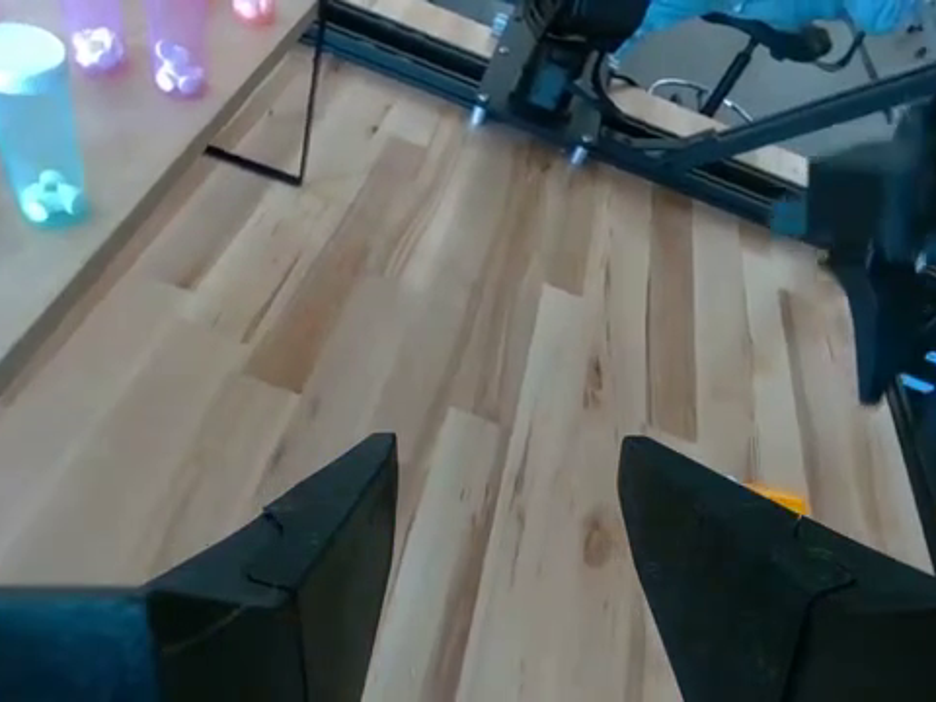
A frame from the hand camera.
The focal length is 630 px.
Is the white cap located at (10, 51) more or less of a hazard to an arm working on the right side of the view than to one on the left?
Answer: Less.
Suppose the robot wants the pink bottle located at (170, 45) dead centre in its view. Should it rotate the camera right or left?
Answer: Left.
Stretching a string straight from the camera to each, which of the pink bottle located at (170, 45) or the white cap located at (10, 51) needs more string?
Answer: The pink bottle.
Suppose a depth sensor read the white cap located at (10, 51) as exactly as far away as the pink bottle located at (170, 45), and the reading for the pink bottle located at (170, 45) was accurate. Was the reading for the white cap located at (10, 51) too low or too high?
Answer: Too high.
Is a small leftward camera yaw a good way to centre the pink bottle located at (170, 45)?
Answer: Yes.
